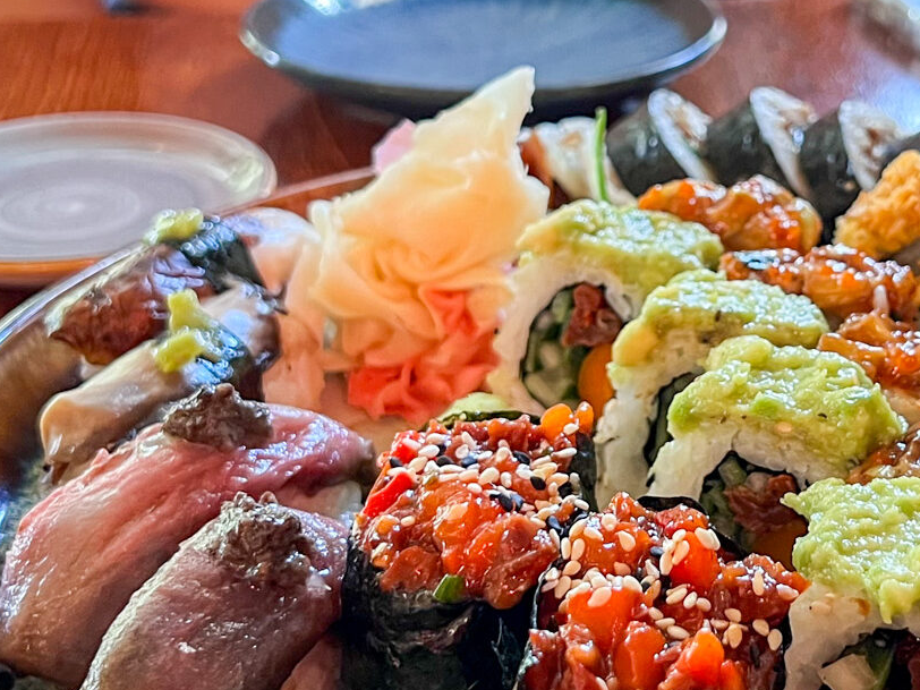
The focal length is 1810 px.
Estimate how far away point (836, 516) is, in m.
0.30
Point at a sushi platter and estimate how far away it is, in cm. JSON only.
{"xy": [734, 582], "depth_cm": 28.0}
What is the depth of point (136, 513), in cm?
32.7
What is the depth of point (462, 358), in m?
0.43
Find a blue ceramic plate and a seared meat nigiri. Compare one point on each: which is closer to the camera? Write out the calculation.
Blue ceramic plate: pixel (483, 30), depth ≈ 62.2 cm
Seared meat nigiri: pixel (146, 519), depth ≈ 32.7 cm
Comparison: 32.7 < 62.2
Closer to the camera: seared meat nigiri
